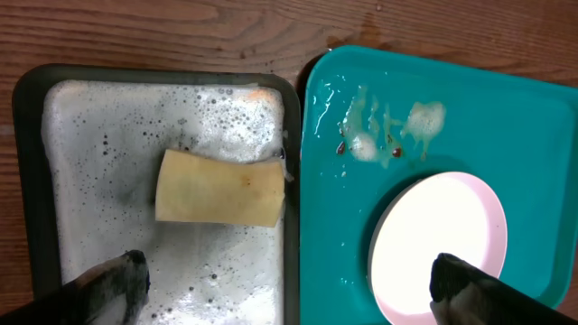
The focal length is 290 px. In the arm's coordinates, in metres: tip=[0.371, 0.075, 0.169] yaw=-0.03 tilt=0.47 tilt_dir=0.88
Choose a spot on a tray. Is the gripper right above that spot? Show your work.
Tray: at (504, 141)
Going straight down, the gripper lands at: (234, 190)
Gap right in the image ≈ 0.329 m
Gap up in the image ≈ 0.040 m
Image right, in the arm's axes = (cos(yaw), sin(yaw)) = (cos(-0.03), sin(-0.03)) = (1.000, -0.030)
Image up, in the arm's axes = (-sin(yaw), cos(yaw)) = (0.030, 1.000)
Move = gap right × image right + gap up × image up = 0.329 × (1.000, -0.030) + 0.040 × (0.030, 1.000) = (0.330, 0.030) m
Goal = tip + move = (0.371, 0.075) + (0.330, 0.030) = (0.701, 0.105) m
Distance to move = √(0.330² + 0.030²) = 0.331 m
Lined up (within 0.02 m)? 0.331 ≥ 0.02, so no
